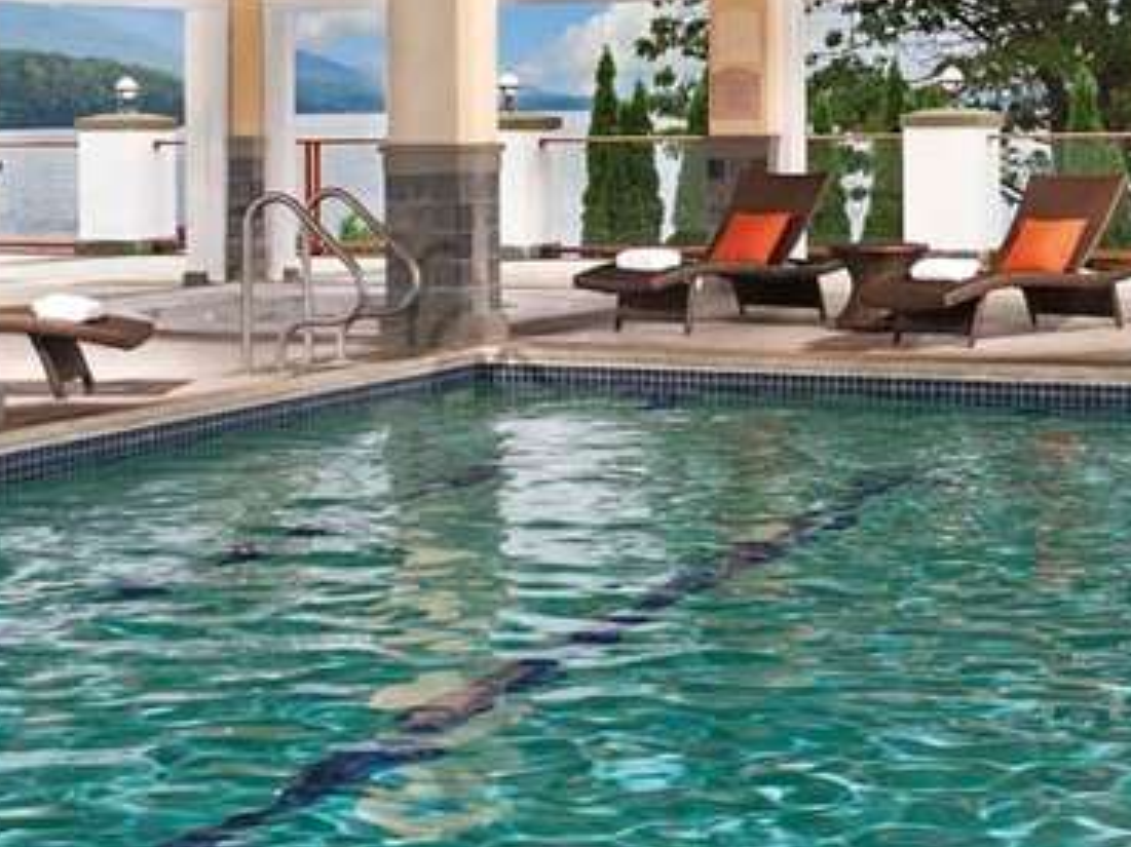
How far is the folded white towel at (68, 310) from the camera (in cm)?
1255.1
